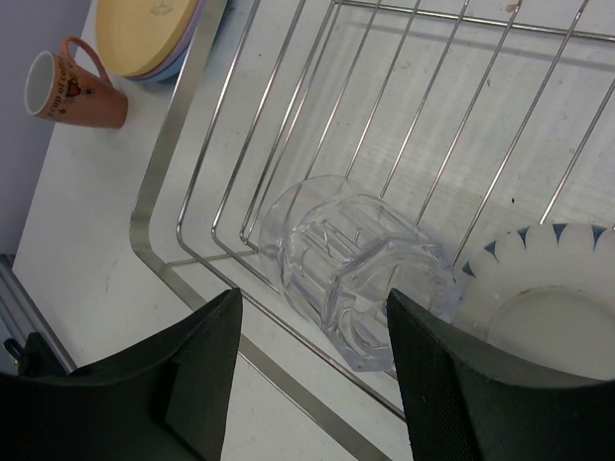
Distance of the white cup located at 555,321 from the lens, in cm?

14.5 centimetres

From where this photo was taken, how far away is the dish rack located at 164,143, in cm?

24.6 centimetres

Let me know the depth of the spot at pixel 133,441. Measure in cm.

6.2 centimetres

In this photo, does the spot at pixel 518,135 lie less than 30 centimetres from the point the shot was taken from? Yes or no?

yes

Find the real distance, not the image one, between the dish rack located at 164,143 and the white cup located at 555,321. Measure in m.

0.229 metres

